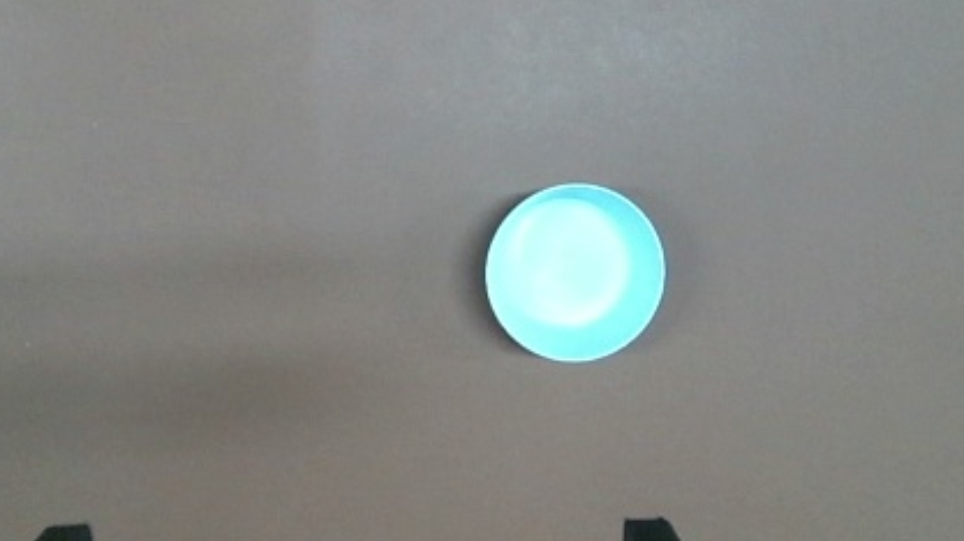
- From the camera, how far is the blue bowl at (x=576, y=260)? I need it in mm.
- Its depth is about 635 mm.
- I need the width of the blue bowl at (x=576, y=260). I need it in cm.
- The blue bowl at (x=576, y=260): about 12.1 cm.
